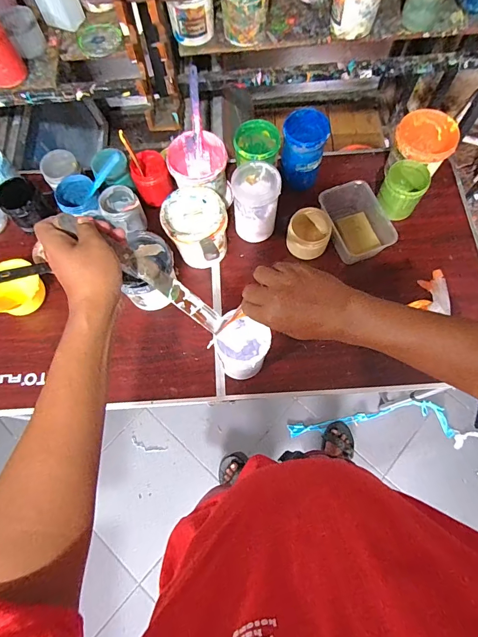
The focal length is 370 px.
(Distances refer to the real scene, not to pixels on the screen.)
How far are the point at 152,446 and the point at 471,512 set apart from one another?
3.676ft

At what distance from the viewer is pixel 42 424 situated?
0.30 m

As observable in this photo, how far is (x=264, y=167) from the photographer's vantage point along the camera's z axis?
74.5 cm

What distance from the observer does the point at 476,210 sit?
1.46m

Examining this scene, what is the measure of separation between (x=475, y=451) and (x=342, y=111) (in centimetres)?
150.5

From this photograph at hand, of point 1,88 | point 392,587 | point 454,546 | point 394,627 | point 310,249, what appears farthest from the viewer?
point 1,88

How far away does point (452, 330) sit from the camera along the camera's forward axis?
0.33 m

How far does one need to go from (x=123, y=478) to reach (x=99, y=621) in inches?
15.74

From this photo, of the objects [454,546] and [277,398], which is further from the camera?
[277,398]

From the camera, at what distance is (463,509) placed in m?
1.27

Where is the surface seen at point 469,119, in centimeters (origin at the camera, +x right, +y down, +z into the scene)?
(68.2, -59.0, 110.2)

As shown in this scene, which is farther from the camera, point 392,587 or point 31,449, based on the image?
point 31,449

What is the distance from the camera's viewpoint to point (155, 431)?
1.37 metres

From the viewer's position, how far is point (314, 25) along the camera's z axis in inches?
38.34

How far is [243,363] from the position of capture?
641 millimetres

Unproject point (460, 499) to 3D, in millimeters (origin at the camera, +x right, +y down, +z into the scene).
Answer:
(762, 623, 1280)

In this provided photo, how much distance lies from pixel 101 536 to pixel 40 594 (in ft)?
3.78

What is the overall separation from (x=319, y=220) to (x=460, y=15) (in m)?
0.68

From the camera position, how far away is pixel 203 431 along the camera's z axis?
1.37 meters

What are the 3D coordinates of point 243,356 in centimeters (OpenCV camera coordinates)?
(1.0, 7.7, 74.9)

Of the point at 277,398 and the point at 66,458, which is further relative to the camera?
the point at 277,398

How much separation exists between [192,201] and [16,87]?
0.59 meters

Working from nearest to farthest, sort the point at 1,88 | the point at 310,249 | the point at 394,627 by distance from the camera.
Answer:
the point at 394,627
the point at 310,249
the point at 1,88
